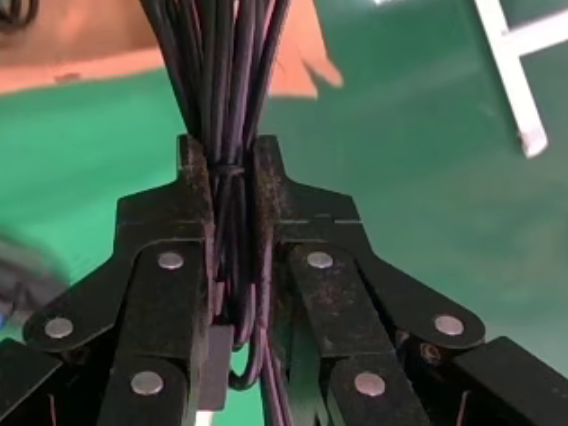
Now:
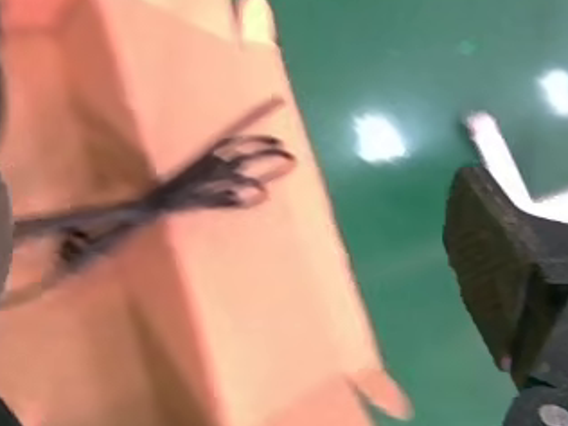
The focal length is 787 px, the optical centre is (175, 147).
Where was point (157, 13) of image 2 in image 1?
out of view
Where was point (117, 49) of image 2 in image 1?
out of view
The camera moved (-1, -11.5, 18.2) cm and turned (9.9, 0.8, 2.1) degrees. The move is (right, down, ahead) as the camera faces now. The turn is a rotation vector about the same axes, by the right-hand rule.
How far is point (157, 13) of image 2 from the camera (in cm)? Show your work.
In image 1: out of view, so can't triangulate
Depth ≈ 47.3 cm
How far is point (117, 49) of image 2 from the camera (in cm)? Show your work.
In image 1: out of view, so can't triangulate
Depth ≈ 42.0 cm
